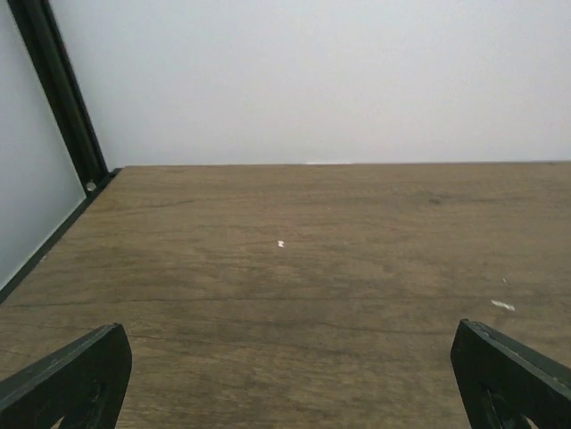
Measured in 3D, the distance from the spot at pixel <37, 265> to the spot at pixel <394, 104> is 42.9 cm.
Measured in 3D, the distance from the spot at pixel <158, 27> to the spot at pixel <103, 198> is 20.8 cm.
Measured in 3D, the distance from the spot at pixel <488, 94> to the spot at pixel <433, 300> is 31.5 cm.
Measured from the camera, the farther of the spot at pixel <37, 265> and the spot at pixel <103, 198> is the spot at pixel <103, 198>.
